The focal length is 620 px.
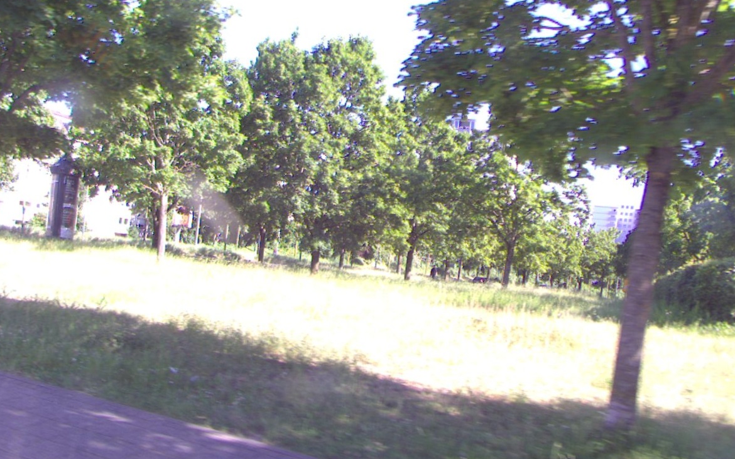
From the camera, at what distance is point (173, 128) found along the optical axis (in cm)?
2446

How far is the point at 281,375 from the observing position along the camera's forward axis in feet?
22.2

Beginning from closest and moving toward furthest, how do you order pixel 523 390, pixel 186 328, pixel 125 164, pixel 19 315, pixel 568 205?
1. pixel 523 390
2. pixel 19 315
3. pixel 186 328
4. pixel 125 164
5. pixel 568 205

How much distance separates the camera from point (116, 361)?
233 inches

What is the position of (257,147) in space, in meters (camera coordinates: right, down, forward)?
(-5.69, -3.96, 32.04)

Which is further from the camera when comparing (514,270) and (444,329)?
(514,270)

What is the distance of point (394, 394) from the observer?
6367 mm

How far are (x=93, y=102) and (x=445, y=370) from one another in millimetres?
7066

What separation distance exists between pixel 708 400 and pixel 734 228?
73.5 feet

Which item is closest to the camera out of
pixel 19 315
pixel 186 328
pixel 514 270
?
pixel 19 315

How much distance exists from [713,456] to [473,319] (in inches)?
344

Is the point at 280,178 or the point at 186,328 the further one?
the point at 280,178

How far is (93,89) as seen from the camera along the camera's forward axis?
27.2ft

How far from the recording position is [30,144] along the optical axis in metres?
8.48

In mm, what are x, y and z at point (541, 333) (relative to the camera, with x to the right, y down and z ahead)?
(3796, 2194, 13519)

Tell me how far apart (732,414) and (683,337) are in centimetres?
979

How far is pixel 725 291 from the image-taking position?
18.8 m

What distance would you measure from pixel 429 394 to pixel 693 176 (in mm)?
3266

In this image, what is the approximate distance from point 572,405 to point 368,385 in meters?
2.36

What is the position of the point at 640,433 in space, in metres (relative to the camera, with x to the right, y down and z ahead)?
(2.33, 1.68, 5.26)

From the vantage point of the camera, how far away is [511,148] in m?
5.61

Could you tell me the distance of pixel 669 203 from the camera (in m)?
5.41
